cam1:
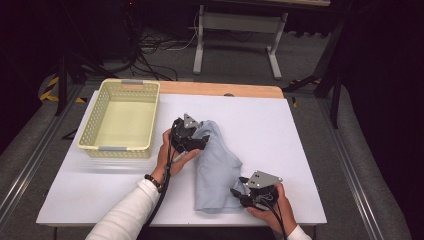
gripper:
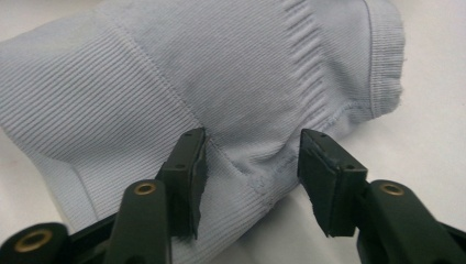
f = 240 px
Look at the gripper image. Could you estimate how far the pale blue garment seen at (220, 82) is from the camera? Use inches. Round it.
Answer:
4
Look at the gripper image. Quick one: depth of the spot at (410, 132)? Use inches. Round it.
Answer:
6
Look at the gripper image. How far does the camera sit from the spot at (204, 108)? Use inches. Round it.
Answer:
4
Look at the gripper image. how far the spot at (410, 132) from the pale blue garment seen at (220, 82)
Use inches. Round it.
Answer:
5
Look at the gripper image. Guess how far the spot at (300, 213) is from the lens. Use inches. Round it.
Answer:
5
